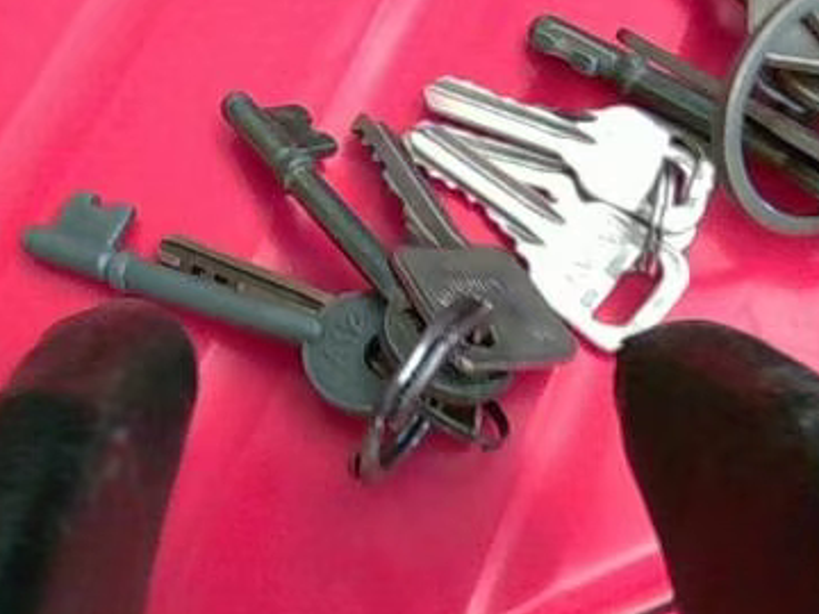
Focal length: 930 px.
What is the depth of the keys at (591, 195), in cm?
14.3
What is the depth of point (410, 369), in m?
0.114
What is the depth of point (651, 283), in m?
0.133
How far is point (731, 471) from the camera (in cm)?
7.8
